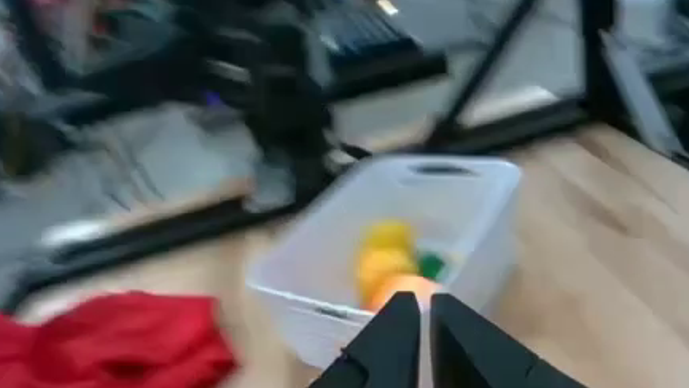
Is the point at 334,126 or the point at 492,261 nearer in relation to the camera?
the point at 492,261

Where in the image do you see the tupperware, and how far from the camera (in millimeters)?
(412, 196), 480 millimeters

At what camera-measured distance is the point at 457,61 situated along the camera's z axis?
888 mm

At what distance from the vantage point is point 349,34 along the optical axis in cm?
94.6

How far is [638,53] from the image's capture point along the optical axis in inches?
21.80

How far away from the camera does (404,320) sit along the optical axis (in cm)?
8.7

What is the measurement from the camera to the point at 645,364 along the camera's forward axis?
314mm

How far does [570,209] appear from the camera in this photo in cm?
48.3

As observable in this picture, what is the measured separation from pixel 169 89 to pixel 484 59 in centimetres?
33.6

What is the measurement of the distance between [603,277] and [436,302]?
351 millimetres

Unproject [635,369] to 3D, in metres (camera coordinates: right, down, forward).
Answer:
(0.188, 0.113, 0.313)

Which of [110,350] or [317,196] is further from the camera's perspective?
[317,196]

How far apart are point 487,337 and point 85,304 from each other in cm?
50.8

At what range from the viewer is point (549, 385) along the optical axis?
6.3 cm

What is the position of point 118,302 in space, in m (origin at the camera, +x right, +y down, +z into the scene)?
(-0.220, 0.107, 0.511)

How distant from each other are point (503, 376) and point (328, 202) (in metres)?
0.378

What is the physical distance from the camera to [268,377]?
400mm

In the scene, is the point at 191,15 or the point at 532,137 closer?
the point at 191,15
